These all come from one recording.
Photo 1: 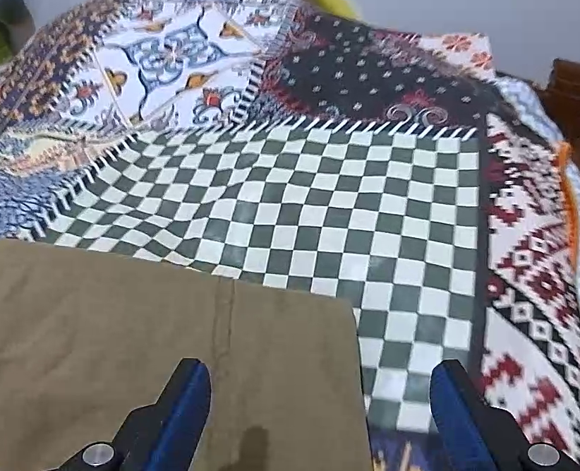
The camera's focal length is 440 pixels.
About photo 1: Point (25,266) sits 19.8 centimeters from the camera.
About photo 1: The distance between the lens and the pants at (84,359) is 16.7 centimeters.
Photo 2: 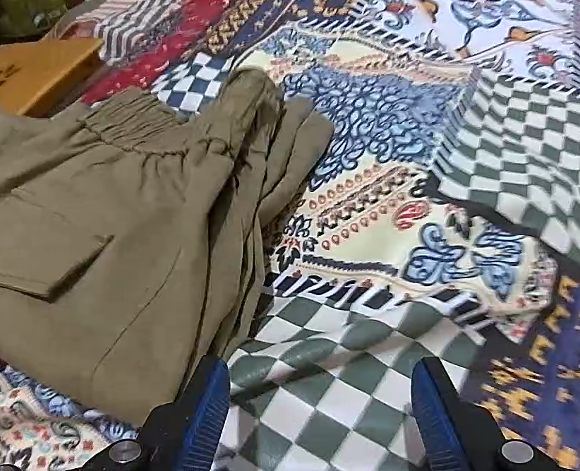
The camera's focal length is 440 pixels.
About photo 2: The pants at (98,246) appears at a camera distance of 17.8 centimeters.
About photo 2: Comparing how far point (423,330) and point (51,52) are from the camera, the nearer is point (423,330).
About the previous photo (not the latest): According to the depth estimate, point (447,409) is 9.3 centimeters from the camera.
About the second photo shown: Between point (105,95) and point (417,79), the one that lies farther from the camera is point (105,95).
